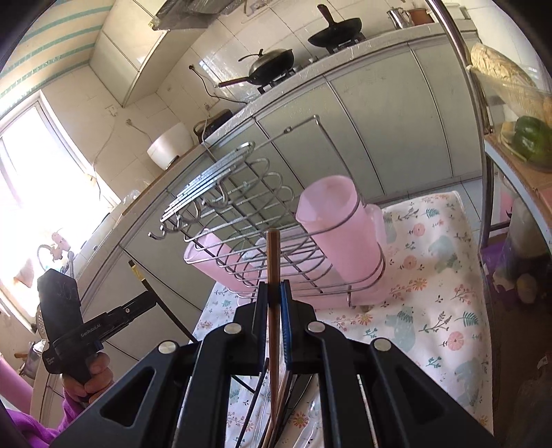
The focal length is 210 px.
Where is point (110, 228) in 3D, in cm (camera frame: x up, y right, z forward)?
(3.7, -105.8, 107.2)

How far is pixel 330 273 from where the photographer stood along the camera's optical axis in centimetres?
25.2

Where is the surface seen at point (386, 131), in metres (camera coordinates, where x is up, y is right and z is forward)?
(0.443, 0.475, 0.741)

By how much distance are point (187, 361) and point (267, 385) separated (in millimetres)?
251

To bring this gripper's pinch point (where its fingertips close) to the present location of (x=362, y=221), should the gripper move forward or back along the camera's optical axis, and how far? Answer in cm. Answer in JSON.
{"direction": "forward", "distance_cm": 5.0}

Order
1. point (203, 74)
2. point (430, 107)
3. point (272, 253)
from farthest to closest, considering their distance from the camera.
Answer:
1. point (203, 74)
2. point (430, 107)
3. point (272, 253)

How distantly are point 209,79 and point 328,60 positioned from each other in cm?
110.6

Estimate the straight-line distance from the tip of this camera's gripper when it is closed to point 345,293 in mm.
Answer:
157

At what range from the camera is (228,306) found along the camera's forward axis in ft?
1.410

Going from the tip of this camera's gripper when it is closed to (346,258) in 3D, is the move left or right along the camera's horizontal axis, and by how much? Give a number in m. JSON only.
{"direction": "right", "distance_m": 0.070}

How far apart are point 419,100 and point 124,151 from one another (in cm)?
178.9

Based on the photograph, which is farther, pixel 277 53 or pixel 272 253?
pixel 277 53

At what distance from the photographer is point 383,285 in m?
0.231

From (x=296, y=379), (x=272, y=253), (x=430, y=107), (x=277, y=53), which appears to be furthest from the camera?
(x=277, y=53)

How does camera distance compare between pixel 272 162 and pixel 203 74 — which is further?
pixel 203 74

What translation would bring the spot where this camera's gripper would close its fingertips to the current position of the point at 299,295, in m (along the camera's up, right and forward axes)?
(-0.050, 0.034, 0.165)

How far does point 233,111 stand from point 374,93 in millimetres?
1128

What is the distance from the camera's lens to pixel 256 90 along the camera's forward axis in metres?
1.269

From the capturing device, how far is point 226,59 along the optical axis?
1.107m

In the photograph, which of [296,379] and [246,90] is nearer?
[296,379]

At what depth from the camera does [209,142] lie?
3.498 feet

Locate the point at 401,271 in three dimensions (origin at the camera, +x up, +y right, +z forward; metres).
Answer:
(-0.051, 0.176, 0.256)

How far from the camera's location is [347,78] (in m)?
0.631

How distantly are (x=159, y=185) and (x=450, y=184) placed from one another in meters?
1.417

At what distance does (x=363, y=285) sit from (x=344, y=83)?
0.801 meters

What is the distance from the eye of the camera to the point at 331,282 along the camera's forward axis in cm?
25.8

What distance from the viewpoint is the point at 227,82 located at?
2.738ft
